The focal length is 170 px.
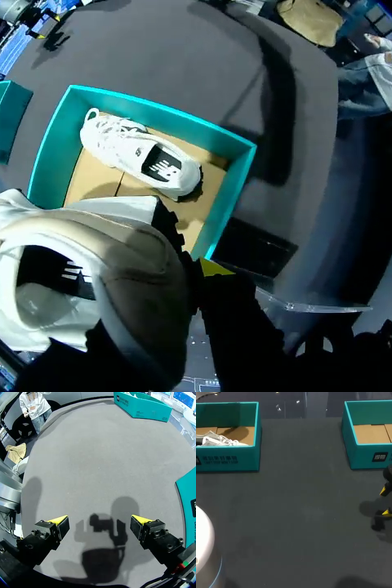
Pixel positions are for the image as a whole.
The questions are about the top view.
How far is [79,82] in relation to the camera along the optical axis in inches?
13.85

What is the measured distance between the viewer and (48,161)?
260 mm

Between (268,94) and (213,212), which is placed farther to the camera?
(268,94)

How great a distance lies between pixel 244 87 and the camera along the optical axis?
0.37 meters

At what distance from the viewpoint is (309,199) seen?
385mm

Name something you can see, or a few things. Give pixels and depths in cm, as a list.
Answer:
- white shoe [140,154]: 25.9 cm

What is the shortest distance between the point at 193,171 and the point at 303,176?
30.5 cm

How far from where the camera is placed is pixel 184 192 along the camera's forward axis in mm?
281

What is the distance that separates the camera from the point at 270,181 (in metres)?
0.38

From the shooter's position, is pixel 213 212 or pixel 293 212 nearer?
pixel 213 212

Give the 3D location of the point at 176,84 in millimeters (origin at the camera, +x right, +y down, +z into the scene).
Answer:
(-46, -275, 362)

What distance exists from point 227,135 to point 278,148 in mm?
216

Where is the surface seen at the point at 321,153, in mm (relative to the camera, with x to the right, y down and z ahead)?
(351, -117, 380)

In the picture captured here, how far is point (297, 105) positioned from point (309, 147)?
0.12m

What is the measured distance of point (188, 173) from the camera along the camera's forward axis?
24.9cm

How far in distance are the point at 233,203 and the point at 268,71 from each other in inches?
16.25

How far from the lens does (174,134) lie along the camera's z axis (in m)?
0.34

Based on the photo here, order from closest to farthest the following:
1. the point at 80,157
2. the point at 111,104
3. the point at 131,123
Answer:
the point at 111,104, the point at 131,123, the point at 80,157
